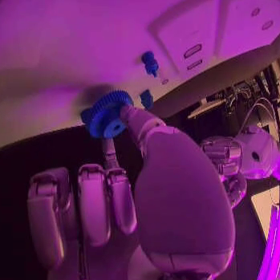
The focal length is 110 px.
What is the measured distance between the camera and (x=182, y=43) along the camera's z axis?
90 millimetres

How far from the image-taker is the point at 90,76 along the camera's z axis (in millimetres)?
94

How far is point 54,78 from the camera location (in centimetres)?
6.8

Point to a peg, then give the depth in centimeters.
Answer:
(150,63), 10.2 centimeters

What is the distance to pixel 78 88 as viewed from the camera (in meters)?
0.10

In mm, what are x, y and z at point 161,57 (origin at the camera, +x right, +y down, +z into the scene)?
(25, -79, 115)

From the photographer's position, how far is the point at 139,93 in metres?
0.19

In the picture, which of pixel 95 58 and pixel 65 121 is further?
pixel 65 121

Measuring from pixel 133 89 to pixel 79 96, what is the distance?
0.270ft

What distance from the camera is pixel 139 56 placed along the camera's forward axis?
0.10 metres

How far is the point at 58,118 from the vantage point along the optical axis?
4.69 inches

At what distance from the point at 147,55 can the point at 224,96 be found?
5.129 feet

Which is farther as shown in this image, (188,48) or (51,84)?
(188,48)

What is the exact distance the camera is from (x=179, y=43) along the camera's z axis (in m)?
0.09

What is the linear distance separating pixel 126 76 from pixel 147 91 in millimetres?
69

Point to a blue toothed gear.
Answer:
[108,114]

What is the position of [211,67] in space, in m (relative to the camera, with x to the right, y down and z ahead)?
(0.141, -0.121, 0.174)

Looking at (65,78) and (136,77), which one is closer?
(65,78)

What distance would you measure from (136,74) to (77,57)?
78 millimetres
